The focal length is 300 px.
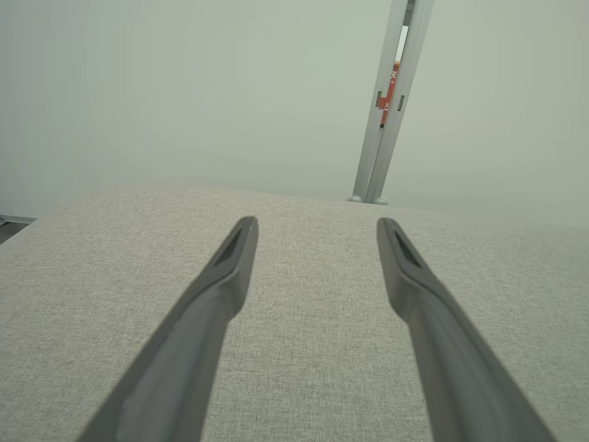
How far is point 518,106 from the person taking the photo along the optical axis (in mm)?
648

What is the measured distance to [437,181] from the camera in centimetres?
75.2

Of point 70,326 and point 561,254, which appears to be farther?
point 561,254

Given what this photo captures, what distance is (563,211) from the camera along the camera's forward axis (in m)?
0.78

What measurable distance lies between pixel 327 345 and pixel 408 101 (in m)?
0.60

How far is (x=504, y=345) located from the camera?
24.2cm

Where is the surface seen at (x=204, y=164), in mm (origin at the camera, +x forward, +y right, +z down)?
(752, -222, -140)

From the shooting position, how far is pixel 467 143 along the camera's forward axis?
0.70 m

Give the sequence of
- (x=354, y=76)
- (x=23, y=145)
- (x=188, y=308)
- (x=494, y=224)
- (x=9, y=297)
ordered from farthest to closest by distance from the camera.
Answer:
(x=23, y=145) > (x=354, y=76) > (x=494, y=224) > (x=9, y=297) > (x=188, y=308)

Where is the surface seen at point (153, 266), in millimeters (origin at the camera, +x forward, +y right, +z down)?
(295, -135, 43)

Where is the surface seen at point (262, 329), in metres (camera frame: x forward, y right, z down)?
(0.241, -0.025, 0.086)

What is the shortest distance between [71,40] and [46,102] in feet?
0.53

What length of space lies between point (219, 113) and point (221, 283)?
680mm

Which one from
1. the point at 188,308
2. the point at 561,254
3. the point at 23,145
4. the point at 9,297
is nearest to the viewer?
the point at 188,308

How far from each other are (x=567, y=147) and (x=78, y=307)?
0.99 metres

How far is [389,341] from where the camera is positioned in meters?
0.24

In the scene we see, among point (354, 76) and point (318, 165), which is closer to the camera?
point (354, 76)

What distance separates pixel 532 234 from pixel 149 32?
2.590ft

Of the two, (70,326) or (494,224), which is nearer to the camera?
(70,326)

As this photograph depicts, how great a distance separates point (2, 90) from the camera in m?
0.67

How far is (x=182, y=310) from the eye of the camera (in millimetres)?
70

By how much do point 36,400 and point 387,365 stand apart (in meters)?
0.23

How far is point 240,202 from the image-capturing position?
42.4 centimetres
